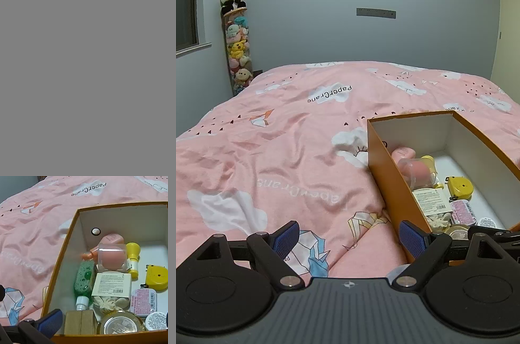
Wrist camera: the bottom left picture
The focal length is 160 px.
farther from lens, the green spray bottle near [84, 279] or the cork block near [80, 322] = The green spray bottle.
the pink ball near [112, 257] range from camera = 32.1cm.
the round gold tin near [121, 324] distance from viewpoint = 23.2cm.
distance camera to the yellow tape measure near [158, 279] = 28.5cm.
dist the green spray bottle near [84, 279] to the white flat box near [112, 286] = 5.3cm.
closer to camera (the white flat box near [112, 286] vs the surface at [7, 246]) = The white flat box near [112, 286].
